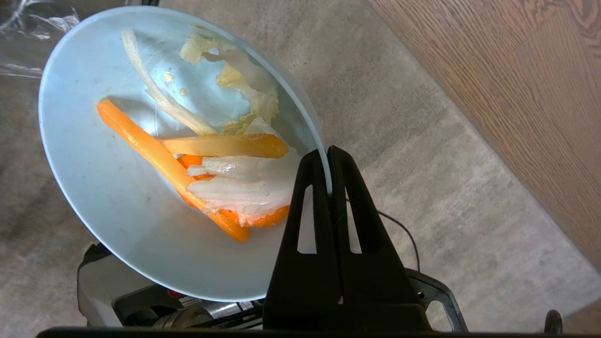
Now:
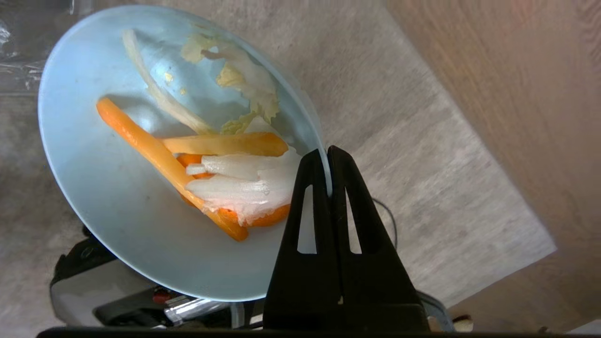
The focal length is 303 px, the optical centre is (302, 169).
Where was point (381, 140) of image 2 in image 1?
[395, 154]
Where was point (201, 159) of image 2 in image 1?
moved
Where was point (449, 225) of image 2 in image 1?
[475, 252]
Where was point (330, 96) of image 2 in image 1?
[343, 110]
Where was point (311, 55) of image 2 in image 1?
[323, 72]
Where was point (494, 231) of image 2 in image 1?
[529, 263]
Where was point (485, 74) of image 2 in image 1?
[494, 89]
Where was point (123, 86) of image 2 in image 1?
moved
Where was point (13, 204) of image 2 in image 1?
[59, 208]
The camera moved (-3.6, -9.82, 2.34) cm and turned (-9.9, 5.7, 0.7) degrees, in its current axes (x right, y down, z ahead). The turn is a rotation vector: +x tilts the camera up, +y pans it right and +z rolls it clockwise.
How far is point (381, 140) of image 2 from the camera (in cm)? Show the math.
In image 1: (395, 154)
Lens distortion: small
Without the rotation = (395, 154) rotated by (9.9, -5.7, -0.7) degrees = (364, 101)
Shift in y = 101 - 140 = -39 px
Pixels from centre = 101 - 169 = -68 px
Depth = (focal length * move down - pixels from centre * move ahead) / shift = (303 * (-9.82) - (-68) * 2.34) / (-39) = (-2975.46 - (-159.12)) / (-39) = -2816.34 / (-39) = 72.2 cm
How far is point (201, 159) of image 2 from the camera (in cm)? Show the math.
In image 1: it moved, so can't triangulate
Depth ~ 13.0 cm
